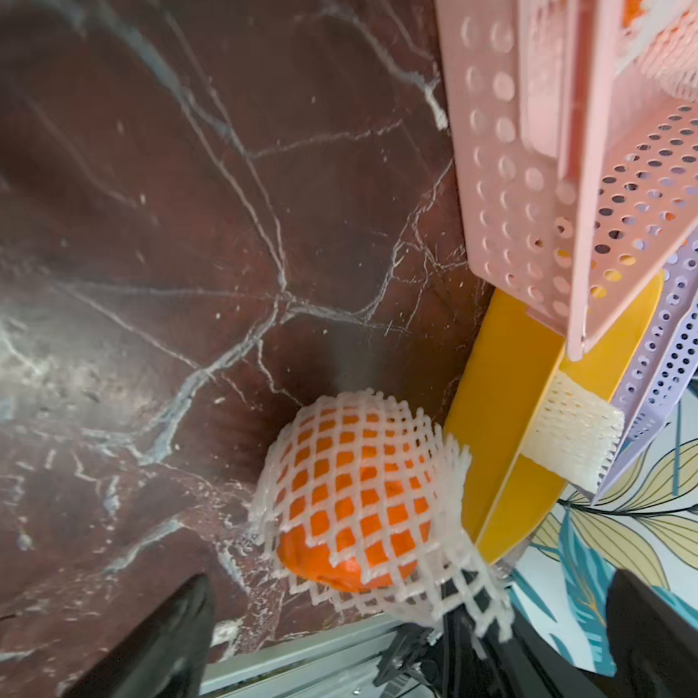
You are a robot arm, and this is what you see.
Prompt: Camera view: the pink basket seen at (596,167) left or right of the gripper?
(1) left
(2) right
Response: 2

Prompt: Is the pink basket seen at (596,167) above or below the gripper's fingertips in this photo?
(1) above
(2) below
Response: 1

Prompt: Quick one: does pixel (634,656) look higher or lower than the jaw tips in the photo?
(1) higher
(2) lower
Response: 2

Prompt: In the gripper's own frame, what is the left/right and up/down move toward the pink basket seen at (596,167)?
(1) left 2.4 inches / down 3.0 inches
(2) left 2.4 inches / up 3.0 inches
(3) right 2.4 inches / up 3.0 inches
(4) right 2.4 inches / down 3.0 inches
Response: 3

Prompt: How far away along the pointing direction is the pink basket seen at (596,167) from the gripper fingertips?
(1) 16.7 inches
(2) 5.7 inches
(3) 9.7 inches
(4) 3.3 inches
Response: 4

